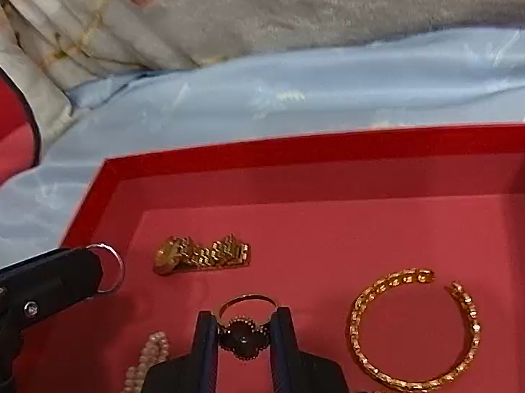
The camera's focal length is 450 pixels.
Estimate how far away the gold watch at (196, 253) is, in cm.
26.0
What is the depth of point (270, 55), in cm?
31.2
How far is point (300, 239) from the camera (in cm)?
23.4
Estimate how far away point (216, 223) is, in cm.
26.1
